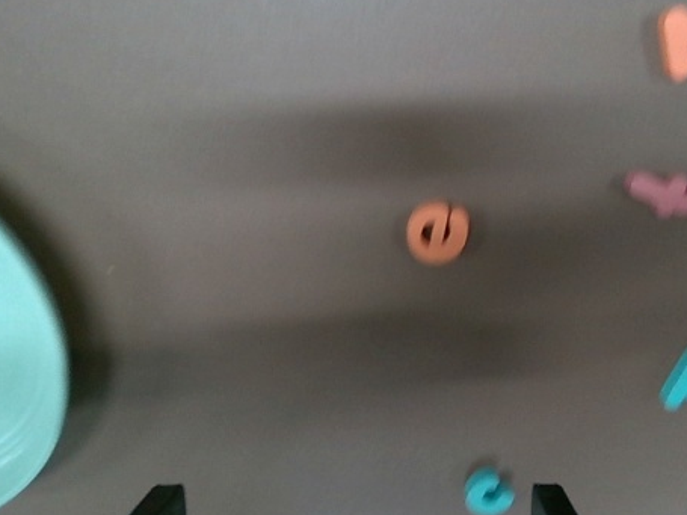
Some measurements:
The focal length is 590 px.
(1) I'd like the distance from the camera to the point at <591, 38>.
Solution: 22.5 cm.
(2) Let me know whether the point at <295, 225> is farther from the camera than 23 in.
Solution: No.
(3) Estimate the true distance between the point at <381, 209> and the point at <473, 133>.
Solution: 5.0 cm.
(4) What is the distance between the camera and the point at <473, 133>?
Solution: 23.9 cm.
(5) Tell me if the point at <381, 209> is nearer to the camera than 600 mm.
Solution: Yes.
